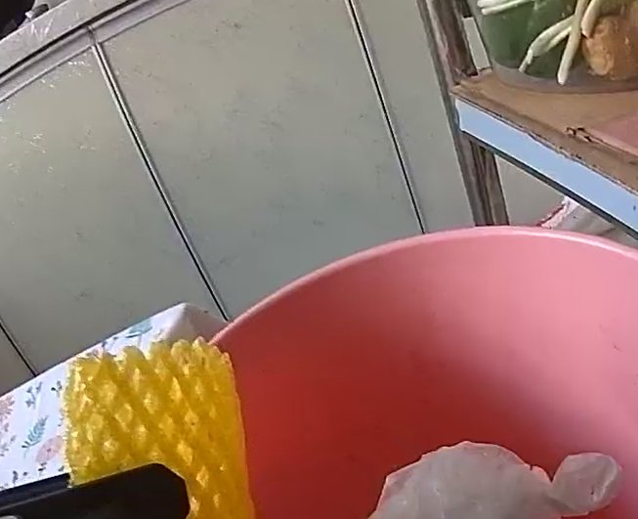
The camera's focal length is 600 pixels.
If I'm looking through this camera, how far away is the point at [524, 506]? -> about 10.6 cm
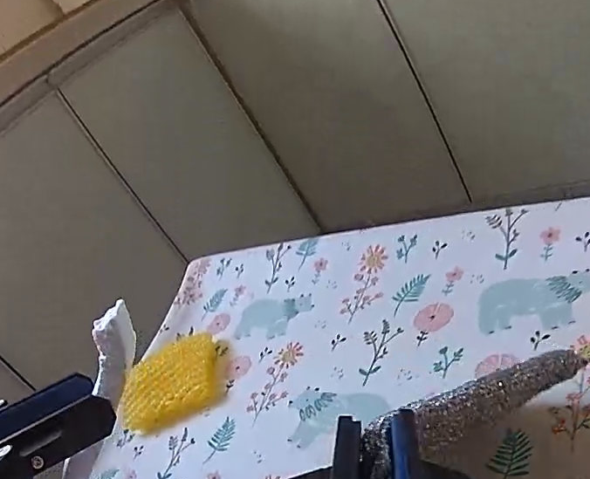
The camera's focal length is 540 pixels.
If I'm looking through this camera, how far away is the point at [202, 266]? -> about 47.2 cm
